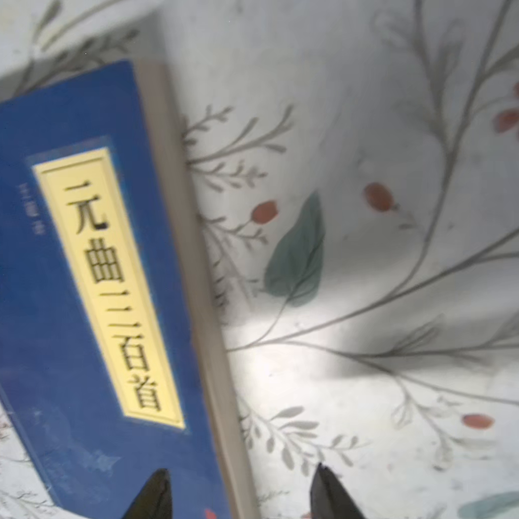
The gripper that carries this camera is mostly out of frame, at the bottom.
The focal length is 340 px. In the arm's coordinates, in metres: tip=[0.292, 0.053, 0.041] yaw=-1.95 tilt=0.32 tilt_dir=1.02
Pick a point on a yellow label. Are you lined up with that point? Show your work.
Yellow label: pixel (113, 295)
Spot straight below the gripper: (280, 400)
Error right in the image ≈ -0.055 m
Error up in the image ≈ 0.040 m
Image right, in the arm's axes = (cos(yaw), sin(yaw)) = (cos(-1.95), sin(-1.95)) = (-0.370, -0.929)
Image up, in the arm's axes = (-sin(yaw), cos(yaw)) = (0.929, -0.370)
Move = error right × image right + error up × image up = -0.055 × (-0.370, -0.929) + 0.040 × (0.929, -0.370) = (0.058, 0.036) m
Target = tip + move = (0.292, 0.053) + (0.058, 0.036) = (0.350, 0.089) m
Distance to move = √(0.058² + 0.036²) = 0.068 m
Lined up (within 0.02 m)? 0.068 ≥ 0.02, so no
